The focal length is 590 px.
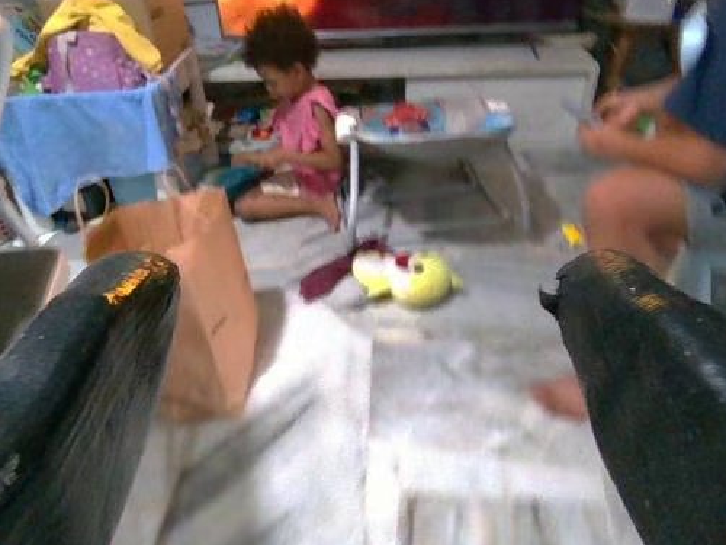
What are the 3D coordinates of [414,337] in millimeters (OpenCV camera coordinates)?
(105, 134, 1240)

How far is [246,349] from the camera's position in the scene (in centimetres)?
111.6

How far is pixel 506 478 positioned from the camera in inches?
38.56

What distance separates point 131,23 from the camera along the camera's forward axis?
1.406m

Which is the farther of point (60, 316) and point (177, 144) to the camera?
point (177, 144)

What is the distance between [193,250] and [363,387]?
42.4cm

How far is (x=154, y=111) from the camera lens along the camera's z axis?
54.42 inches

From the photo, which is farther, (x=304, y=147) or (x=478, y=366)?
(x=304, y=147)

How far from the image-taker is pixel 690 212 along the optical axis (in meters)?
0.915

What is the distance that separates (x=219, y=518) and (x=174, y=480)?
0.365 ft

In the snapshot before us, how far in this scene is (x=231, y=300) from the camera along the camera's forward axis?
1060mm

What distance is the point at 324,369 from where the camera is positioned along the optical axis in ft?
3.850

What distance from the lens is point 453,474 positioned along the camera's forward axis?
3.231 feet

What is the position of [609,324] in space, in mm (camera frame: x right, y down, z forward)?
(35, 7, 87)

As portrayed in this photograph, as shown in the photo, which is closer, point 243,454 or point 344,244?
point 243,454

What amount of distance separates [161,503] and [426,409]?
477 millimetres

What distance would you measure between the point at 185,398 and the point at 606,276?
1.061 m
